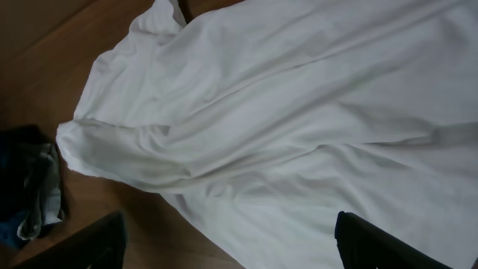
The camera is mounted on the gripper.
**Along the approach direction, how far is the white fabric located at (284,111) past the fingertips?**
The forward offset of the white fabric located at (284,111) from the gripper's fingertips along the tool axis is 204 millimeters.

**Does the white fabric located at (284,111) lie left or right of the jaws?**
Relative to my fingers, the white fabric located at (284,111) is on my right.

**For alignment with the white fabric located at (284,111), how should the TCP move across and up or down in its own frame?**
To center the white fabric located at (284,111) on the tool axis, the gripper moves 55 millimeters right and 25 millimeters down.

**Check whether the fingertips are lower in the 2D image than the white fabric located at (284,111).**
Yes.

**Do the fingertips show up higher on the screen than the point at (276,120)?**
No.

